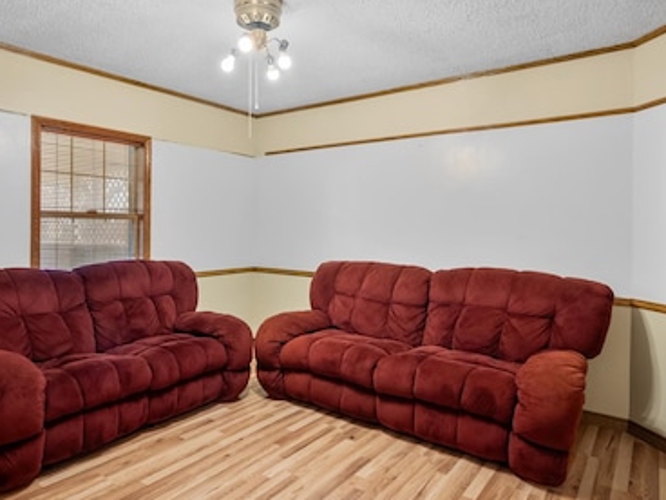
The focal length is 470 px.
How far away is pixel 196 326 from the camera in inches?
143

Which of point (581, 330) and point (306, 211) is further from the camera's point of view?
point (306, 211)

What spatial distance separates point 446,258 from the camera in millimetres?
3983

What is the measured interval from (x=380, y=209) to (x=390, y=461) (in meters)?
2.26

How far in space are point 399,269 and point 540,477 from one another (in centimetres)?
179

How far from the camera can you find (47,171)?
3.59 meters

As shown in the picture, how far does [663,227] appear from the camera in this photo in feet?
9.77

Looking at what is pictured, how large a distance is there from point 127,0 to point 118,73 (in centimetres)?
143

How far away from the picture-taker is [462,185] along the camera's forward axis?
12.7ft

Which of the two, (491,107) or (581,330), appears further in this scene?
(491,107)

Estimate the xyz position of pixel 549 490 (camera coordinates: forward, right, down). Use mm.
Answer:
(2491, 1111, 1230)

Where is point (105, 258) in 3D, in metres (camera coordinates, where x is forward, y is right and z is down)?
(4.03, -1.97, 0.06)

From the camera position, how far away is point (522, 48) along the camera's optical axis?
3.27 m

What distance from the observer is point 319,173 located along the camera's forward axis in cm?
475

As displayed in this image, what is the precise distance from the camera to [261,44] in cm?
272

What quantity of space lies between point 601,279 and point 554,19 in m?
1.75

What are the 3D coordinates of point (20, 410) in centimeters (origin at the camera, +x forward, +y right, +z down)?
(229, -153, 78)

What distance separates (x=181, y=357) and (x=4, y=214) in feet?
5.31

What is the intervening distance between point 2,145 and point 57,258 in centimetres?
94

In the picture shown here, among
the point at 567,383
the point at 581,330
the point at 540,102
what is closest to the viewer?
the point at 567,383

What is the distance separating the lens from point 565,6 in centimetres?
265

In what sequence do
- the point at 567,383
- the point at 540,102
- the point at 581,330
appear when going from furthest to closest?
the point at 540,102
the point at 581,330
the point at 567,383

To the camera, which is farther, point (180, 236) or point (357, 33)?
point (180, 236)
